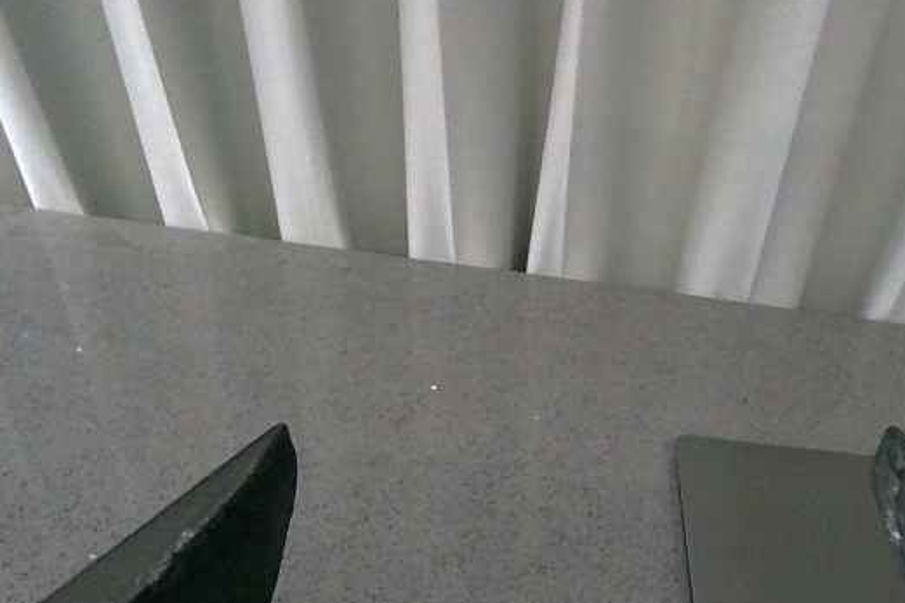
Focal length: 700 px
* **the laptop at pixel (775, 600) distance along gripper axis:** 18.3cm
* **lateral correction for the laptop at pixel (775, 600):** right
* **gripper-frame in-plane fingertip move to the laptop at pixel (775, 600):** 14.4cm right, 27.8cm down
